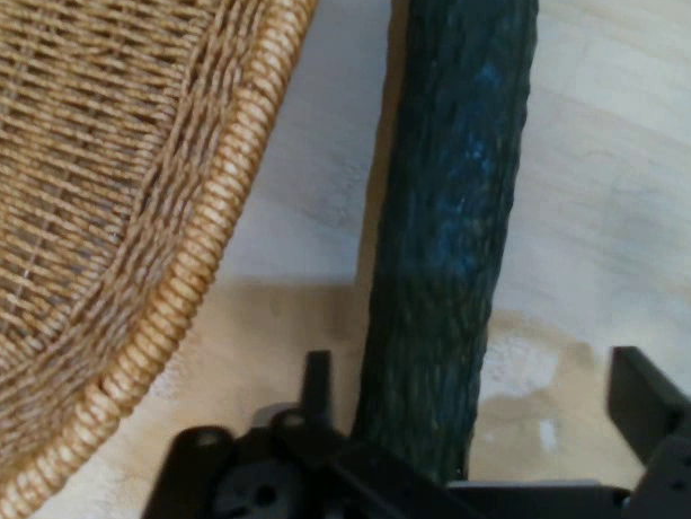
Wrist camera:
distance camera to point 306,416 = 133mm
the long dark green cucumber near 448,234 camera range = 187mm
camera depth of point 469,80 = 189mm
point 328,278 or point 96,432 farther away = point 328,278
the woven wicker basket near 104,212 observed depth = 211mm
